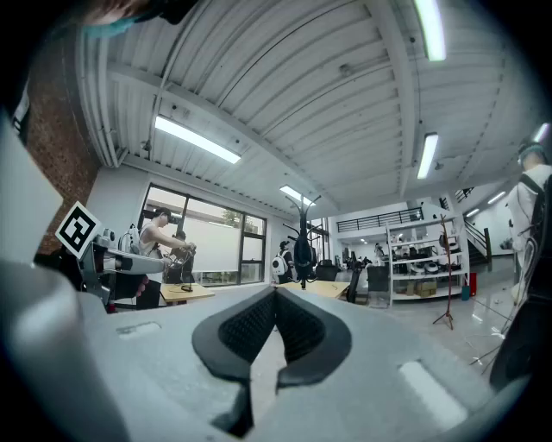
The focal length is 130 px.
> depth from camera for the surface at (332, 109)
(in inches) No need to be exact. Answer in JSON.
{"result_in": 47}
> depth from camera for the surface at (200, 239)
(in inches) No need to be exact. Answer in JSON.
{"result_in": 118}
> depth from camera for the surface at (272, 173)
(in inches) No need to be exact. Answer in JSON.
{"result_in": 103}
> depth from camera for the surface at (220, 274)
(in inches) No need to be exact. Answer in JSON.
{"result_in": 129}
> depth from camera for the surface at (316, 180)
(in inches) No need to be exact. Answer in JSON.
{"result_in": 110}
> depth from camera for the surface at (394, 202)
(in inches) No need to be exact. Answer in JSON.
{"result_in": 116}
